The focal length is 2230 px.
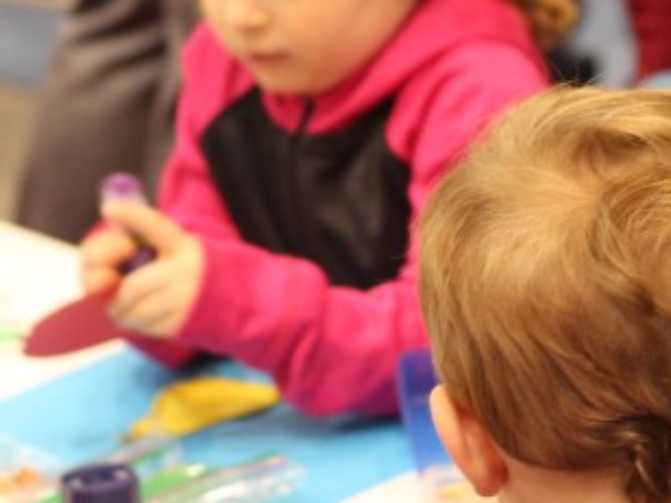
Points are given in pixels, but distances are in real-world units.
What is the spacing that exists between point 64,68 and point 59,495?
4.68 feet

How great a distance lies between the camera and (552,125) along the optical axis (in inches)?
44.2

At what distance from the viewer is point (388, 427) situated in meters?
1.73

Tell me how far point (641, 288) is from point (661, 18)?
1485 mm

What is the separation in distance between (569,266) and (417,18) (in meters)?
0.92

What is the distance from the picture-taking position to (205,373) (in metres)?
1.83

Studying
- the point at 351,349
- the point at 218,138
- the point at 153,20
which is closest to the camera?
the point at 351,349

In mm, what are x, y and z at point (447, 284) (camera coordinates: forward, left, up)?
(1112, -56, -16)

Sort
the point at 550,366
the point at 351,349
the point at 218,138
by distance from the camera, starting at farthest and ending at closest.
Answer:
the point at 218,138 → the point at 351,349 → the point at 550,366

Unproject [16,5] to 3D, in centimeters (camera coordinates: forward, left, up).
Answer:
(508, 73, 56)

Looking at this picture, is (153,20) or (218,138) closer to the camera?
(218,138)

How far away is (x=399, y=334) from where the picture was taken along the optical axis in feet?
5.74

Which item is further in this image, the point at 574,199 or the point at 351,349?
the point at 351,349

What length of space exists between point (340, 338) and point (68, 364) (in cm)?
27

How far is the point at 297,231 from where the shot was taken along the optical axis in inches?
79.1

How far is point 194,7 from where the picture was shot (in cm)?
277

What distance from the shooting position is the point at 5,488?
1.59 metres

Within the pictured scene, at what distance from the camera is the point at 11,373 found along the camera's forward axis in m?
1.83

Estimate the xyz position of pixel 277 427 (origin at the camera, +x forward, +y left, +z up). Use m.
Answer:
(1.75, 0.05, -0.14)

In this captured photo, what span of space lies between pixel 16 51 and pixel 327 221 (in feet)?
9.86

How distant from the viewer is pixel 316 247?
78.8 inches

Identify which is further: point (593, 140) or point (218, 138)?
point (218, 138)

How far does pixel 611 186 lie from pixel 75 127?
189 centimetres
